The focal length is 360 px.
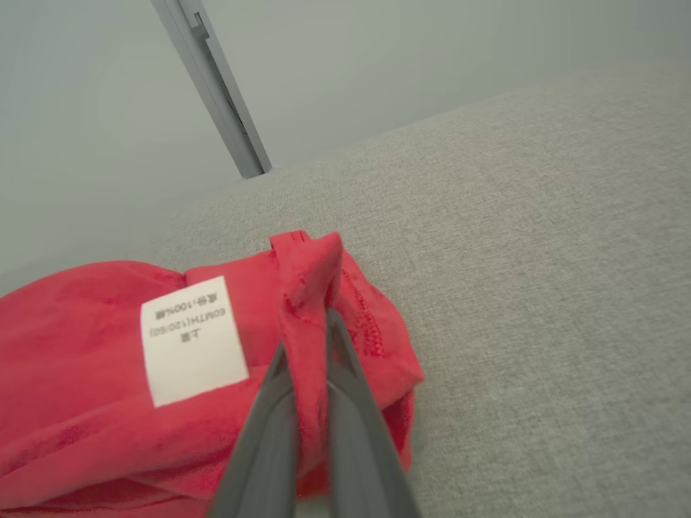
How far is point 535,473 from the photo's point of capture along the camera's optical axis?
0.373 feet

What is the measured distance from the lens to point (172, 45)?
1.822ft

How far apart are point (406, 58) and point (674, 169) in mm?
492

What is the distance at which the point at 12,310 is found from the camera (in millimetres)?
142

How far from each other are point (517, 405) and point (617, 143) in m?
0.196

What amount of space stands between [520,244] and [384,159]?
15.2 centimetres

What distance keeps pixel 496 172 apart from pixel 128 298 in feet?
0.745

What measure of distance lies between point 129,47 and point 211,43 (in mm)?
132

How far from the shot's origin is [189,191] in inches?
27.52

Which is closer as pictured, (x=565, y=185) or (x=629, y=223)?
(x=629, y=223)

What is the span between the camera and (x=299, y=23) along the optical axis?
55.9 centimetres

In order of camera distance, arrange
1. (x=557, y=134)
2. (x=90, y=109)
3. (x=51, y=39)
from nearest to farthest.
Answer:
1. (x=557, y=134)
2. (x=51, y=39)
3. (x=90, y=109)

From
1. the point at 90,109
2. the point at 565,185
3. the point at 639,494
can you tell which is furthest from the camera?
the point at 90,109

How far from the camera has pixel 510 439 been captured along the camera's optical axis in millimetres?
122

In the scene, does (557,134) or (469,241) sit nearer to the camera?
(469,241)

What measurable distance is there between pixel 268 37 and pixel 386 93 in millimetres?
212

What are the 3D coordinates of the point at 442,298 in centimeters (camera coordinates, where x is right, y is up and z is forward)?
(4.5, -1.9, 17.2)

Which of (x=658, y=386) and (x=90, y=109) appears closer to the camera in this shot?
(x=658, y=386)

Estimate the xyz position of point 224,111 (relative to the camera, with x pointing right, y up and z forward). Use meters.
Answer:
(-0.215, 0.262, 0.629)

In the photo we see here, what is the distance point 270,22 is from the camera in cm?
55.3

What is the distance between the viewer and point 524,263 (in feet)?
0.584

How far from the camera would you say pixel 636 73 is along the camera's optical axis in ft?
1.023

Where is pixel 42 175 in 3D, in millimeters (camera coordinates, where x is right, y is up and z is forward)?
(-593, 166, 639)
